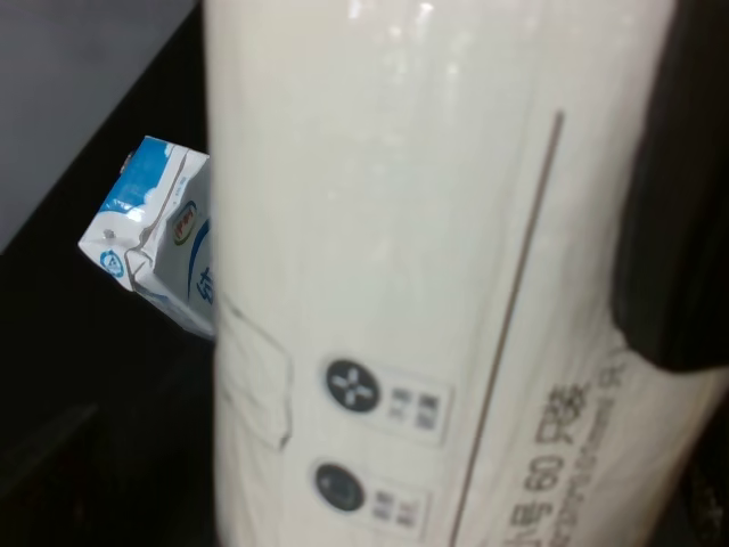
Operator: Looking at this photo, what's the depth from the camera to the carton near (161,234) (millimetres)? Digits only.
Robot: 328
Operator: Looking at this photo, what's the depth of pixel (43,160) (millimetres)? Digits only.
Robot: 482
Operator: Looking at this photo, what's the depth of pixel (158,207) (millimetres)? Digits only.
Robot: 331
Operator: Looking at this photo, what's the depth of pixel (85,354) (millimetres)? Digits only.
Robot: 417
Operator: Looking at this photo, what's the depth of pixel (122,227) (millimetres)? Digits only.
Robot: 330
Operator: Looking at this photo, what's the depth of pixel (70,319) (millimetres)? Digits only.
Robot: 431
